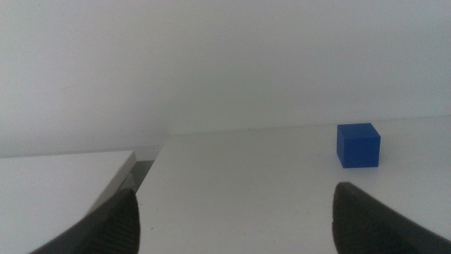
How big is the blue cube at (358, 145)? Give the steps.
Physical size ≈ 7.1 cm
Edge pixels: (358, 123), (358, 167)
Apparent size = 167 - 123 = 44 px
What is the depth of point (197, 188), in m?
0.483
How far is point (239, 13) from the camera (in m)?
0.561
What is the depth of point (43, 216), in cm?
46.2
